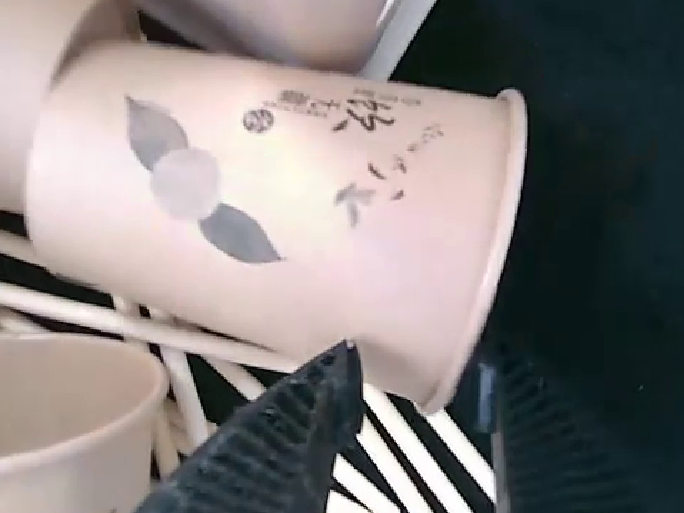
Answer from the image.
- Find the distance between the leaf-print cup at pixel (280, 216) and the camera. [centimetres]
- 13.0 centimetres.
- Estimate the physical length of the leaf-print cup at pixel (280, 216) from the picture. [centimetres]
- 9.7 centimetres.
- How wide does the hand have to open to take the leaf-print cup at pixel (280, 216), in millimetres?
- 62 millimetres.
